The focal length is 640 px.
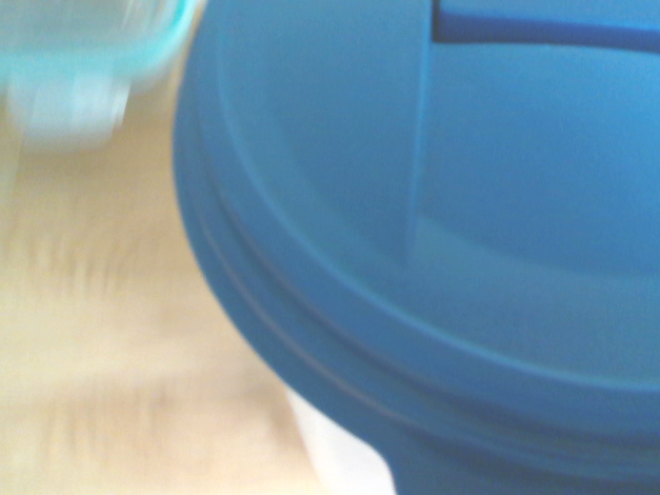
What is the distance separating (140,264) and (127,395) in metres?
0.069

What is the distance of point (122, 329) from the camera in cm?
33.1

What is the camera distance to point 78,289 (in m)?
0.336

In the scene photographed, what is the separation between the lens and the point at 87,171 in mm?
360

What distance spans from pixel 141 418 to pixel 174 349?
0.036 metres

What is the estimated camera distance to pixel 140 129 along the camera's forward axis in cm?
36.8

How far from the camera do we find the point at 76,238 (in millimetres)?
347

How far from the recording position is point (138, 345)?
1.077ft

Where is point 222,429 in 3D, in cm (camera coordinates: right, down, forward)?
(-5.2, 8.9, 31.4)

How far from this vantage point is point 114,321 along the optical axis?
33.2 cm

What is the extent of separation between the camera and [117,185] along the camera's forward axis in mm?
359

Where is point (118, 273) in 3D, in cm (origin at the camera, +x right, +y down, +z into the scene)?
(-11.3, 1.4, 34.2)

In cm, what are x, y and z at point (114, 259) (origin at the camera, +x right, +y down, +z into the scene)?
(-11.6, 0.6, 34.4)

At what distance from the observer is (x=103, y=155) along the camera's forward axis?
0.364m
